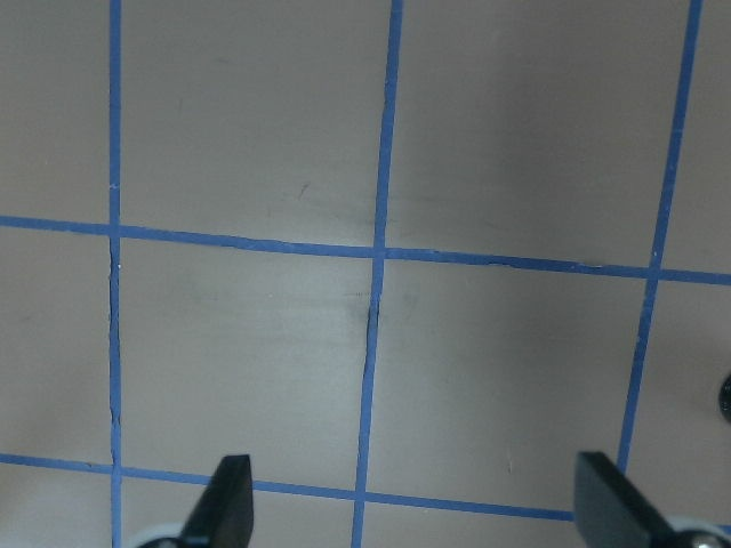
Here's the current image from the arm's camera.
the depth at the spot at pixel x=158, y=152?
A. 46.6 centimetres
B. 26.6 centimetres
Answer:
A. 46.6 centimetres
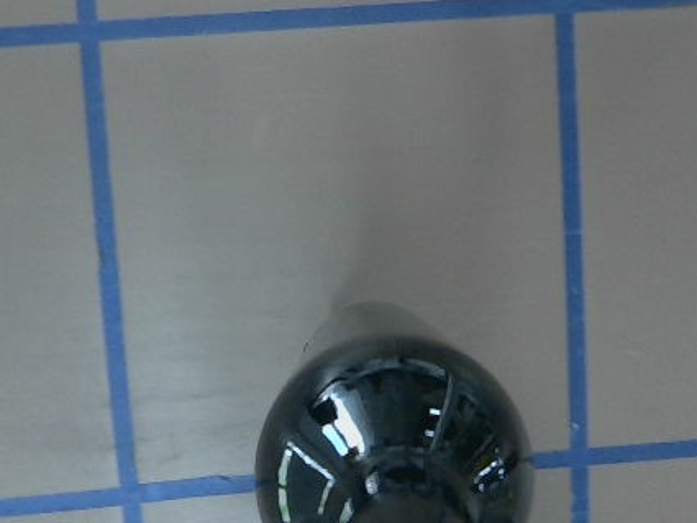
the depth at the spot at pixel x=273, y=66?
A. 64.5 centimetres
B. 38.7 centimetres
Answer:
B. 38.7 centimetres
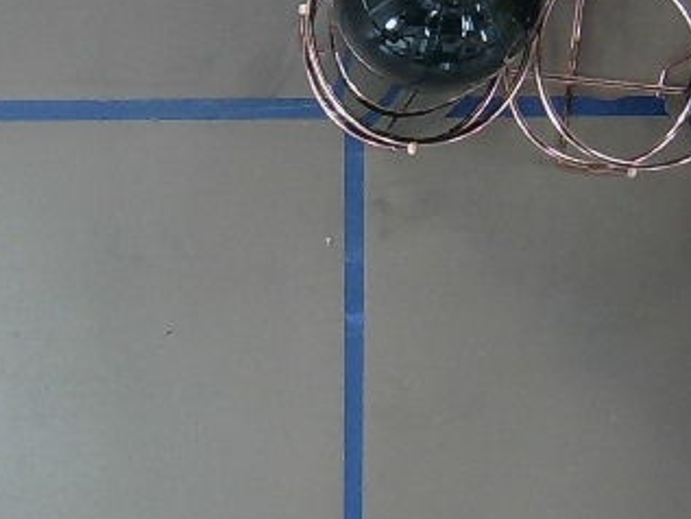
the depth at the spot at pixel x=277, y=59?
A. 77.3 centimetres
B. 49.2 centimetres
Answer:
B. 49.2 centimetres
